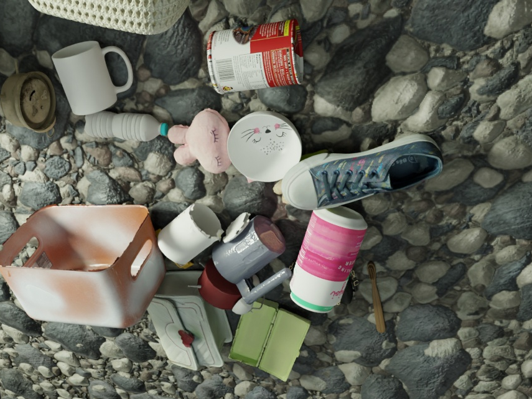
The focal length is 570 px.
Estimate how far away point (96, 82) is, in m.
0.847
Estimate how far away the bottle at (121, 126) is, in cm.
93.2
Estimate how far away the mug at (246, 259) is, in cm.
99.0
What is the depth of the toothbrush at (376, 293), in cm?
103.4
